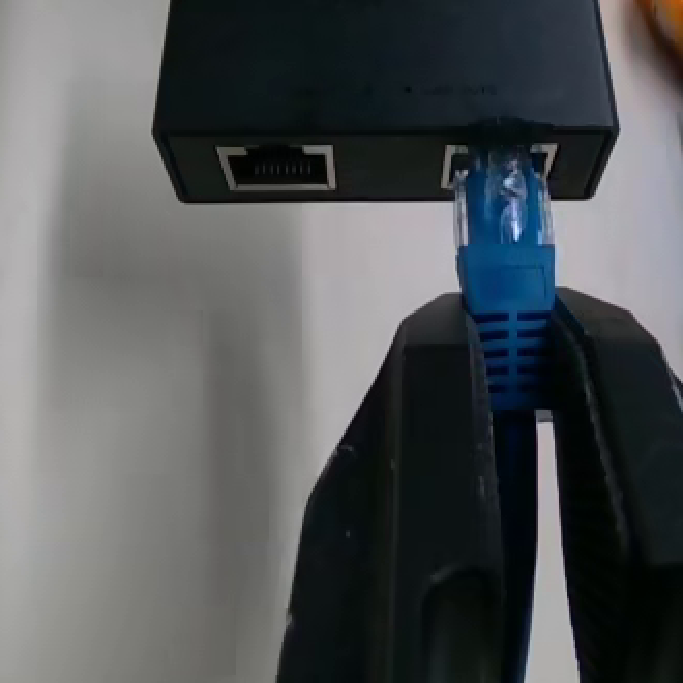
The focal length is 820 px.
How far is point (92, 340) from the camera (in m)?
0.149
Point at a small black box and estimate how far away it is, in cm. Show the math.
Location: (373, 21)
Endpoints: (166, 34), (601, 34)
Size in pixels = 601 - 166 = 435 px
Real size ≈ 5.6 cm
Distance = focal length × real size / size in pixels = 820 × 5.6 / 435 = 10.6 cm
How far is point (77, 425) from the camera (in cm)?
14.2
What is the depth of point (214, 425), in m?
0.160
